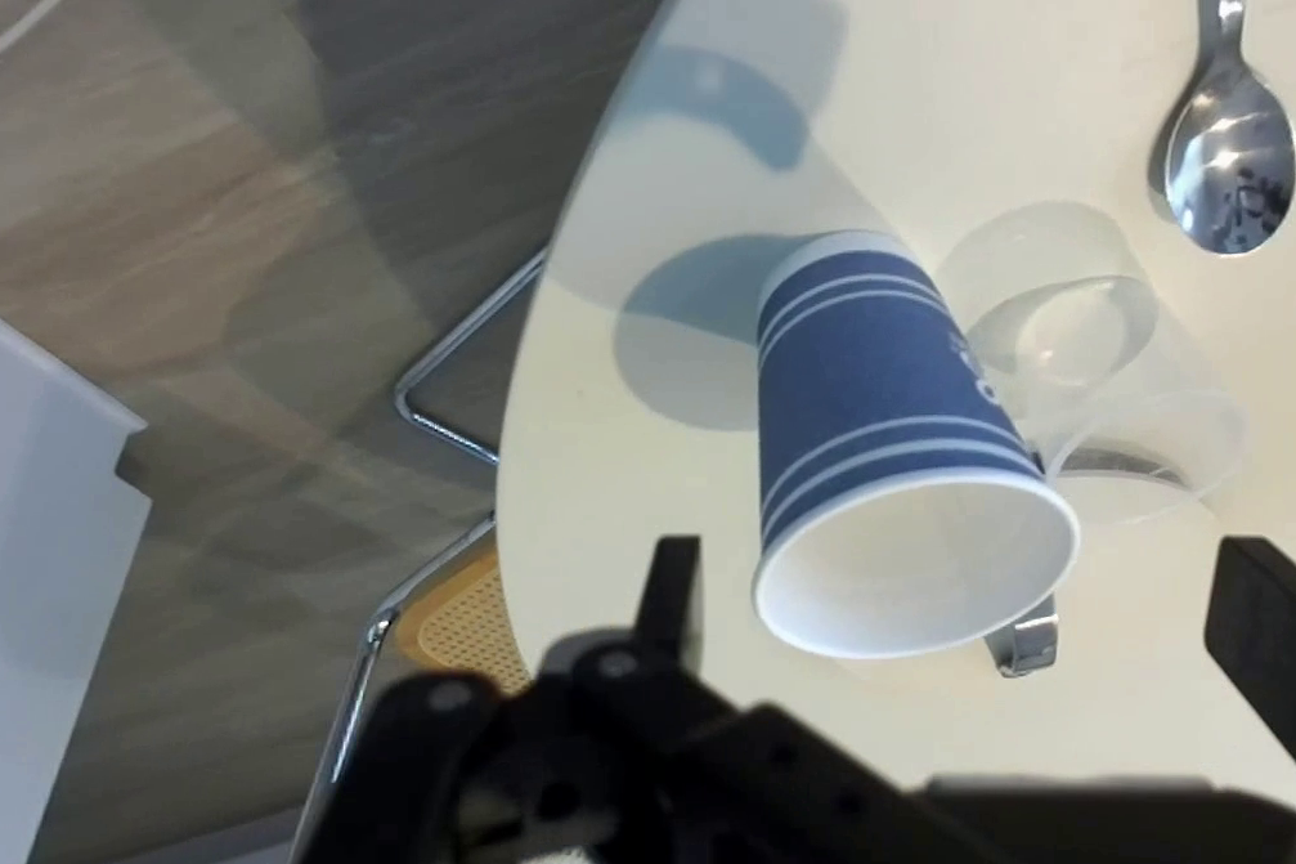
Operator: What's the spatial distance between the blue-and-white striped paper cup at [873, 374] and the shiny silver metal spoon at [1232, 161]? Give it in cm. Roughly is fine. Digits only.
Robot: 13
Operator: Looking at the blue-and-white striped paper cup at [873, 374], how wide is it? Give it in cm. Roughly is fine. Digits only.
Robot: 7
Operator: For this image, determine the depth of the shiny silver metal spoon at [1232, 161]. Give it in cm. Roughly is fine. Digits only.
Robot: 29
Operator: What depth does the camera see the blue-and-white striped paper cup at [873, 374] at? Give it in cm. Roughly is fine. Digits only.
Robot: 26
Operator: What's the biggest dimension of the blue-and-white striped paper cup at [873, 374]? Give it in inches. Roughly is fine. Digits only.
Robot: 5
